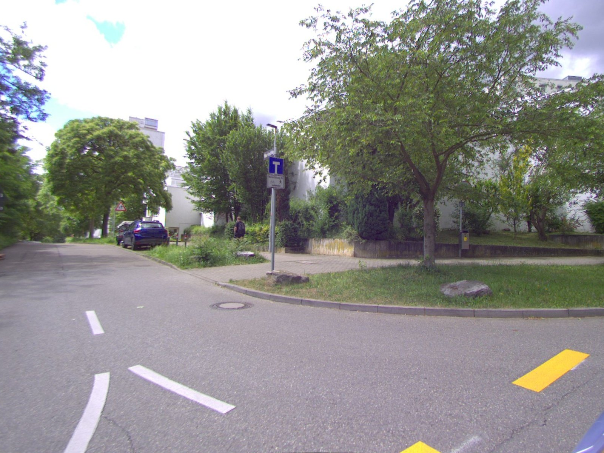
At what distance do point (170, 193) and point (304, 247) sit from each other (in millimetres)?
24833

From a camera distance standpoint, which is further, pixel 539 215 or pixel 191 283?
pixel 539 215

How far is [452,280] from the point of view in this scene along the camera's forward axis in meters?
8.33

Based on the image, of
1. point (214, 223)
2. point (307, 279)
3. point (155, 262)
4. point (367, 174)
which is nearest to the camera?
point (307, 279)

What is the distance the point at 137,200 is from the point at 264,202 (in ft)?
54.9

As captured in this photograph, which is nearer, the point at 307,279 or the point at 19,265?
the point at 307,279

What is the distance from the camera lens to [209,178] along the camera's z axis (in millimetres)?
30621

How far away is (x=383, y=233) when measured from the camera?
52.2 ft

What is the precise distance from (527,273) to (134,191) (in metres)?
33.7

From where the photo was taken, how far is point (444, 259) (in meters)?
14.7

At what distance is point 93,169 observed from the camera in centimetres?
3594

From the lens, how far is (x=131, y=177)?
36802 millimetres

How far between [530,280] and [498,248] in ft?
29.6

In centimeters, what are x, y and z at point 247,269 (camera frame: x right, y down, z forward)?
(-171, 131, 1186)

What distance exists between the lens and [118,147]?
3476 centimetres

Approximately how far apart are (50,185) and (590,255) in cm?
3782

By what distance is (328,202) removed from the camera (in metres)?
19.3

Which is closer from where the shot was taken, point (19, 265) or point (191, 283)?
point (191, 283)

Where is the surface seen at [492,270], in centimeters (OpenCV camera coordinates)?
(566, 126, 1090)

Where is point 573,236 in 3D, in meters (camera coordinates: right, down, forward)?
(13.70, 0.50, 18.35)

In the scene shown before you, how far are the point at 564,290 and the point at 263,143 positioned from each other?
62.8ft

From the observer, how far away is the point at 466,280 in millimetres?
8572

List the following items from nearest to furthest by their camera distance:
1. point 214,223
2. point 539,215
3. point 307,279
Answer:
1. point 307,279
2. point 539,215
3. point 214,223
